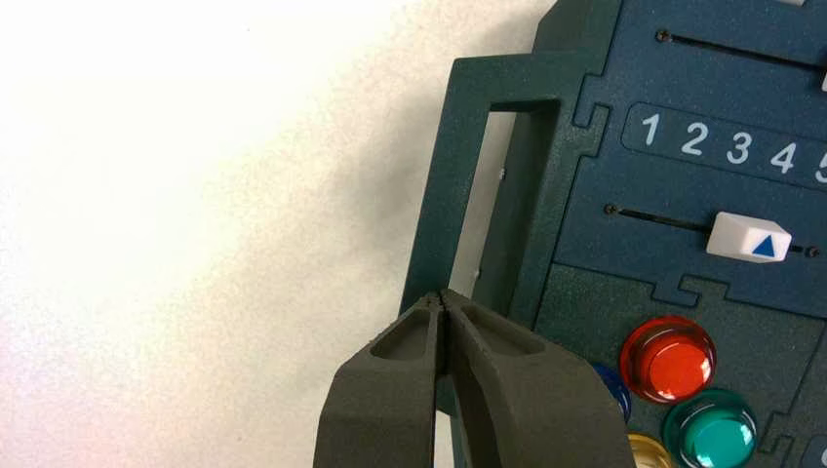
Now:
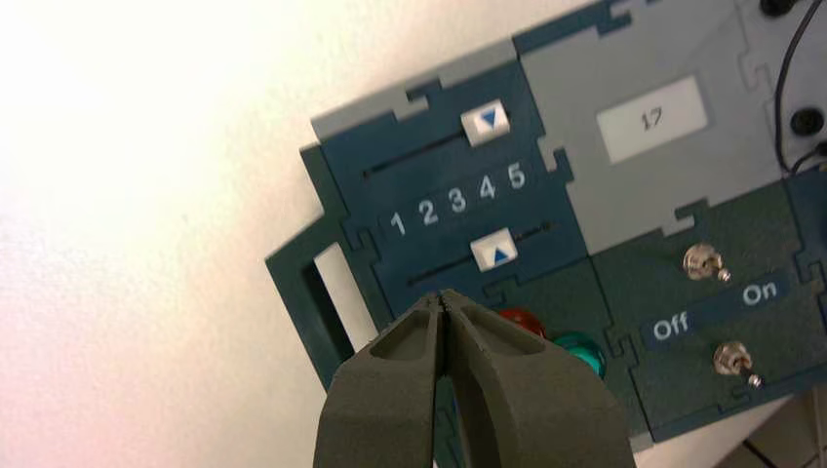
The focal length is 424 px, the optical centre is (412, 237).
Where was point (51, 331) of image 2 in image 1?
[205, 363]
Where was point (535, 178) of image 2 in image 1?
out of view
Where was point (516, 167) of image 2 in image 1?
out of view
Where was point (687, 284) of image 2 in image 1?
out of view
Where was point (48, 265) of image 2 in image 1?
[221, 289]
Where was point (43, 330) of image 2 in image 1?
[197, 360]
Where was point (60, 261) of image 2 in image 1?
[237, 288]
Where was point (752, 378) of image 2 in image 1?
out of view
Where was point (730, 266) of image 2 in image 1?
out of view
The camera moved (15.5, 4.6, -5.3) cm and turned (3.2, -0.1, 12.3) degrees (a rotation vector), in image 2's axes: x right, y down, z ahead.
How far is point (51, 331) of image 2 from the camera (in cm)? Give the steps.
In image 1: (205, 363)
Lens distortion: small
Corrected for the turn = (205, 363) rotated by (-3.2, 0.1, -12.3) degrees = (236, 431)
Disparity in x = 236 - 51 = 185 px
Pixels from centre = 236 - 412 = -176 px
Depth = (focal length * move right - pixels from centre * move ahead) / disparity = (424 * 15.5 - (-176) * (-5.3)) / 185 = (6572 - 932.8) / 185 = 5639.2 / 185 = 30.5 cm
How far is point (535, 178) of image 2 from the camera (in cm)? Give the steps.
In image 1: out of view, so can't triangulate
Estimated depth: about 19.9 cm
